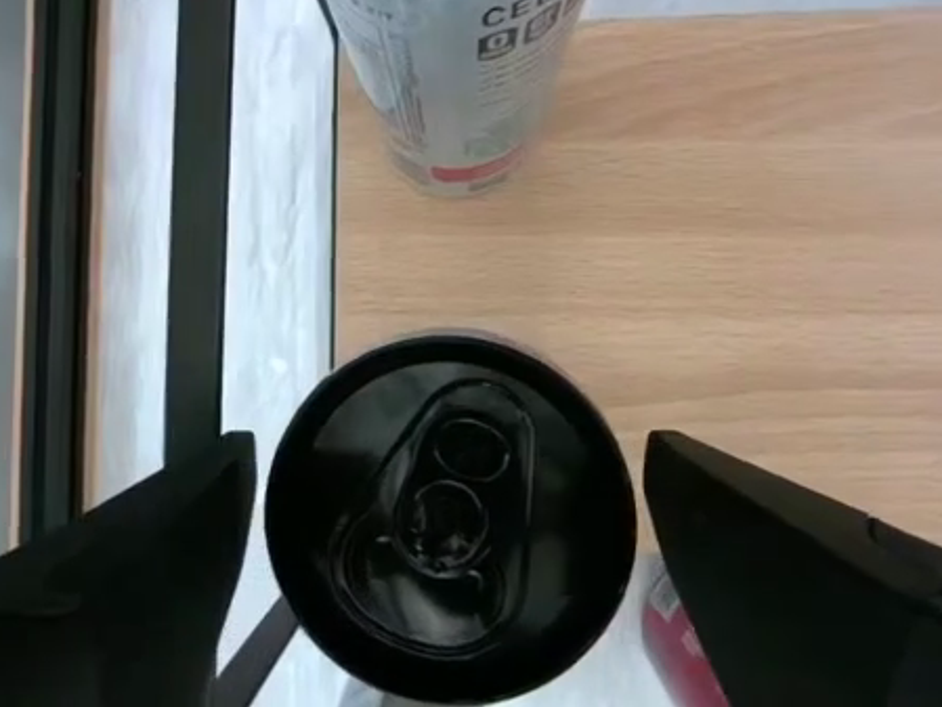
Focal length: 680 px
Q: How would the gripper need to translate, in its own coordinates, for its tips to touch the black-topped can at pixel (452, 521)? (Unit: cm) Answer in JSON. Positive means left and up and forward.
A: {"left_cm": 0.0, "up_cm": -0.3, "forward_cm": -1.3}
